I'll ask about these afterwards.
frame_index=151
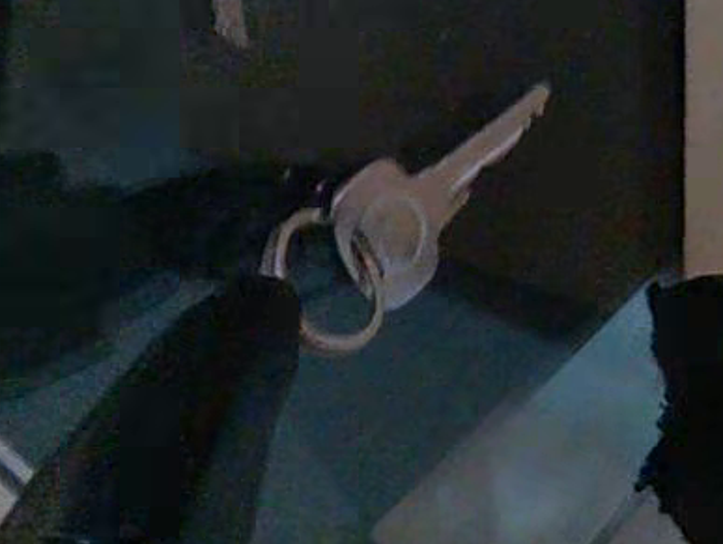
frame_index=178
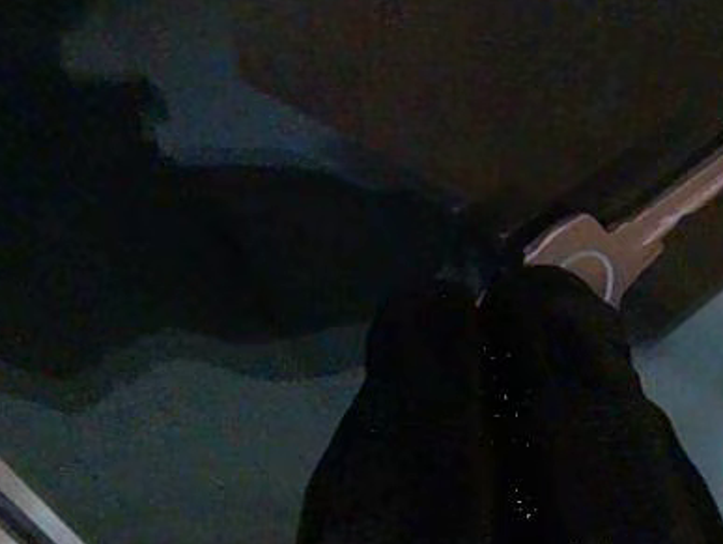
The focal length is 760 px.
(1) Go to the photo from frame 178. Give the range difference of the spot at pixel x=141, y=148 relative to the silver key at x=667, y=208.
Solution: Something like -3.5 cm.
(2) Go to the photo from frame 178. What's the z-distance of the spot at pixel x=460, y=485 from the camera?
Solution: I'd say 6.0 cm.
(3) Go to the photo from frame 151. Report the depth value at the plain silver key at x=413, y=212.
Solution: 14.0 cm or so.
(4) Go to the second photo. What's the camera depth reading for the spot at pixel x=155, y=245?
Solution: Somewhere near 8.8 cm.
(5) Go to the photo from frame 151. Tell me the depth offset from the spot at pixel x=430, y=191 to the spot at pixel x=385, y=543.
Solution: 3.3 cm behind.
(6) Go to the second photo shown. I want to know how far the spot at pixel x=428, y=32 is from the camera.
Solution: Maybe 8.9 cm.
